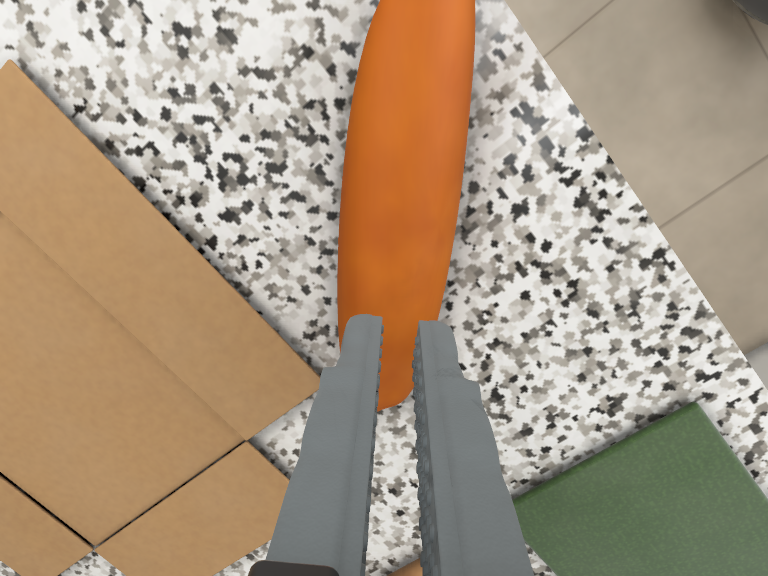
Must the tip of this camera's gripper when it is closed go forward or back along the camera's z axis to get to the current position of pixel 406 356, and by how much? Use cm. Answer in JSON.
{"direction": "forward", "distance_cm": 6.1}

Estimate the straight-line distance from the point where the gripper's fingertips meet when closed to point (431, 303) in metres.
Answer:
0.053

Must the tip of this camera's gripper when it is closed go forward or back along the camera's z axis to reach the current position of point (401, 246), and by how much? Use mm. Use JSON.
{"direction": "forward", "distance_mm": 35}

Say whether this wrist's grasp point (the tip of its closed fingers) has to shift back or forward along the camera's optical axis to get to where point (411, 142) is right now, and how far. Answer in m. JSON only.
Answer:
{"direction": "forward", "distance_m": 0.019}

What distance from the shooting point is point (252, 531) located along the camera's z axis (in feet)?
0.989

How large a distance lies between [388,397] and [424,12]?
0.165m

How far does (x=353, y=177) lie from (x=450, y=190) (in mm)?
39

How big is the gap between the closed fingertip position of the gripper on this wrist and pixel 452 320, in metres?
0.088

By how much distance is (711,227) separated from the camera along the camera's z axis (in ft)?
3.635

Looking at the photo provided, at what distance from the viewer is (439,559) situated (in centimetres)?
7.7

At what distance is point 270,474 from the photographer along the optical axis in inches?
11.20

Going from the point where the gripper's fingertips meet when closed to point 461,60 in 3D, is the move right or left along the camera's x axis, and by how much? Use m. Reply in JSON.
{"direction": "right", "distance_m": 0.022}

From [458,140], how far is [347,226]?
0.186ft

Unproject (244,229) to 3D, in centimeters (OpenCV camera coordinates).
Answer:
(-6.6, -2.8, 24.1)

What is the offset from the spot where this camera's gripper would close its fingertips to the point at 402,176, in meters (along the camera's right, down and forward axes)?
(0.002, -0.060, 0.025)

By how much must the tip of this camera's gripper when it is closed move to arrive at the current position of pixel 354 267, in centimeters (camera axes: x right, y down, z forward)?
(-1.7, -2.6, 4.6)

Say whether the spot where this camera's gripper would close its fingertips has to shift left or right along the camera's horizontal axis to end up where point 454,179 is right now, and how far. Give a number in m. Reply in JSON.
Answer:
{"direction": "right", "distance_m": 0.022}

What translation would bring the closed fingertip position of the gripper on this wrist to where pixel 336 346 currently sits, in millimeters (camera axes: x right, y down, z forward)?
(-29, 13, 93)

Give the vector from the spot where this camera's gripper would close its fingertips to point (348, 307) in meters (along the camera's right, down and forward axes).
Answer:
(-0.020, -0.009, 0.056)

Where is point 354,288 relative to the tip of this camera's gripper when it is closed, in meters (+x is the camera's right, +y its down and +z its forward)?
(-0.017, -0.017, 0.050)
